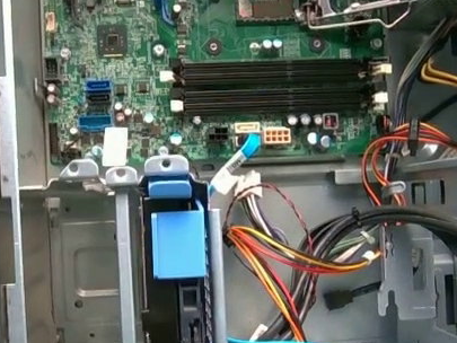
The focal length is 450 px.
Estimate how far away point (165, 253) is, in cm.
17.5
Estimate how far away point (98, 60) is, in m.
0.31
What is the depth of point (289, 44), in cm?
31.8
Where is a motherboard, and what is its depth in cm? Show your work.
Pixel: (182, 42)
Edge pixels: (44, 44), (383, 44)
Size in the image = 383 − 44 = 339 px
Actual size ≈ 24.2 cm
Depth = focal length × actual size ÷ size in the image = 450 × 24.2 ÷ 339 = 32.1 cm
